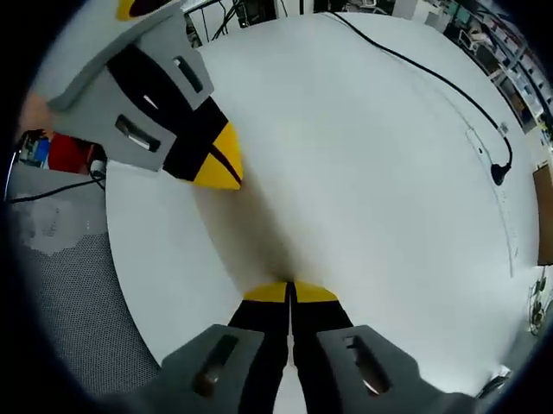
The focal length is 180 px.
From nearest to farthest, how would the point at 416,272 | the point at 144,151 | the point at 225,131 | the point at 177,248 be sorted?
the point at 144,151 < the point at 225,131 < the point at 416,272 < the point at 177,248

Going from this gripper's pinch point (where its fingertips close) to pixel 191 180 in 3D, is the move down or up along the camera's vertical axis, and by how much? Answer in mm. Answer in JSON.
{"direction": "up", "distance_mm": 67}

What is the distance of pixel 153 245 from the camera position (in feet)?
0.553

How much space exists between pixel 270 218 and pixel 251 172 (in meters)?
0.050

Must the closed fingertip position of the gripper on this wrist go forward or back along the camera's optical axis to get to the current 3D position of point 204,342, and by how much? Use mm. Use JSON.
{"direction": "back", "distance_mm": 82}

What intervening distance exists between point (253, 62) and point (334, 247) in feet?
0.937

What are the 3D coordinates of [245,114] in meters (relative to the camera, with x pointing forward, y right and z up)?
(0.195, -0.048, 0.104)

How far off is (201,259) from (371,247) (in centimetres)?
16.2

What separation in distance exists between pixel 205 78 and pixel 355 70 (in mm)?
230

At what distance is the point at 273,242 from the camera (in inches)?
6.26

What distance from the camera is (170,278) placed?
15.8 cm

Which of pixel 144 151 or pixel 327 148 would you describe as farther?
pixel 327 148

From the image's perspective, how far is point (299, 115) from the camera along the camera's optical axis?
18.8 cm

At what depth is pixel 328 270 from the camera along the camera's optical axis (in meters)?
0.149

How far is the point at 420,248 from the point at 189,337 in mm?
266

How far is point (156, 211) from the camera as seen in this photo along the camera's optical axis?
178mm

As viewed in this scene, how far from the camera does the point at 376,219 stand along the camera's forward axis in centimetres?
15.5

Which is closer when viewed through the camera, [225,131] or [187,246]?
[225,131]

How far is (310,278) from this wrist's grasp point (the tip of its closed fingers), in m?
0.026

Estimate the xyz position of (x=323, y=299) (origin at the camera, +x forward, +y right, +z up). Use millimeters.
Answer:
(87, 20, -53)

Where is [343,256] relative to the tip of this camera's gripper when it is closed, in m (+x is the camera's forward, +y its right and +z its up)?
(0.023, 0.039, 0.007)

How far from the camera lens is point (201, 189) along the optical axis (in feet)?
0.581

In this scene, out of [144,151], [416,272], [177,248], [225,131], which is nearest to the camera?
[144,151]

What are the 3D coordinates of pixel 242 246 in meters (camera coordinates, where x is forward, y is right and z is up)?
(0.160, -0.040, -0.041)

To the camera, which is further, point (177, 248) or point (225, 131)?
point (177, 248)

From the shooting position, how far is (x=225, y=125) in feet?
0.345

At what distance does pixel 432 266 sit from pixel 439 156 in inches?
5.21
